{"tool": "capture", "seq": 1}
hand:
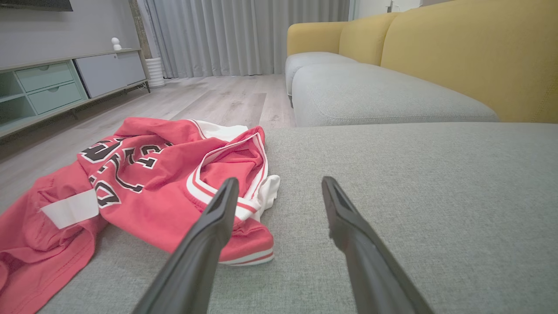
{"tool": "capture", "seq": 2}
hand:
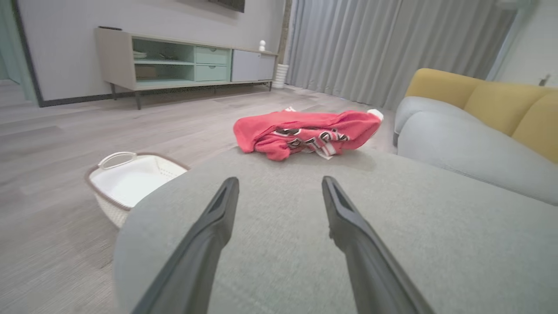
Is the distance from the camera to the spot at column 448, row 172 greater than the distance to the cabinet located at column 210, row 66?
No.
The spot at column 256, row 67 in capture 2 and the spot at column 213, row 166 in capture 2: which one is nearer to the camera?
Closer: the spot at column 213, row 166 in capture 2
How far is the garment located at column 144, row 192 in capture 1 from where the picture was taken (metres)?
Roughly 0.203 m.
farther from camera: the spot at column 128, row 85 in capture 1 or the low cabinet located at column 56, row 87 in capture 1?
That's the spot at column 128, row 85 in capture 1.
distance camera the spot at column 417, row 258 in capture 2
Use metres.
The camera is 0.225 m from the spot at column 417, row 258 in capture 2.
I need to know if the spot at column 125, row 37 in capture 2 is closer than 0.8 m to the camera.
No.
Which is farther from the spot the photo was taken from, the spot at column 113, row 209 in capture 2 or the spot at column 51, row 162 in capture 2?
The spot at column 51, row 162 in capture 2, I'd say.
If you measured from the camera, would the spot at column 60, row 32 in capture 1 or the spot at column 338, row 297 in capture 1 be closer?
The nearer one is the spot at column 338, row 297 in capture 1.
